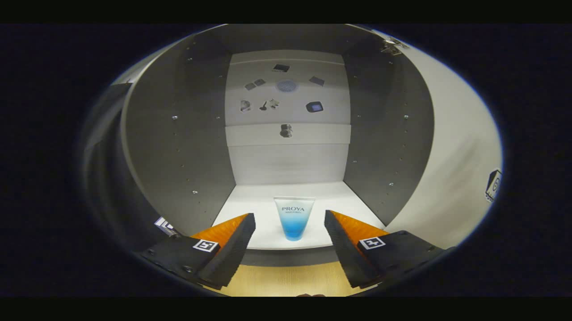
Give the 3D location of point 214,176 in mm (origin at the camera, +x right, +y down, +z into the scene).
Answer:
(-190, 30, 342)

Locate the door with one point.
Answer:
(451, 178)

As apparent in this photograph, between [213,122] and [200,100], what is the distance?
0.292ft

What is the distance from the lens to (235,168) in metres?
0.478

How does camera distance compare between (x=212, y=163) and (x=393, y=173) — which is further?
(x=212, y=163)

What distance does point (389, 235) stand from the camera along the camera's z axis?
7.4 cm

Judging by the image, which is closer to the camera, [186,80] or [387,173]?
[186,80]

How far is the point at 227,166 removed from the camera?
1.409ft

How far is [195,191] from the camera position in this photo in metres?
0.246

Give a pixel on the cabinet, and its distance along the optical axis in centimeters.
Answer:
(178, 147), 19.8 centimeters

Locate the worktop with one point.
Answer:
(286, 278)

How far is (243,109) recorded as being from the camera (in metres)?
0.403

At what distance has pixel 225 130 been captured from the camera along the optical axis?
1.385 feet

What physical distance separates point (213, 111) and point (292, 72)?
0.270 metres

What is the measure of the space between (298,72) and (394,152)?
1.225 ft

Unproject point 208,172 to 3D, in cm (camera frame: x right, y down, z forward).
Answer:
(-18.9, 1.8, 30.8)

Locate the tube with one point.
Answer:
[294,219]

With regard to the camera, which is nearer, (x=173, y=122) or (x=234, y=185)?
(x=173, y=122)

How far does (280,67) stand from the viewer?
13.93 inches

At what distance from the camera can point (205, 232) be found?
96 millimetres

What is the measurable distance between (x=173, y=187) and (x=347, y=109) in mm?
501
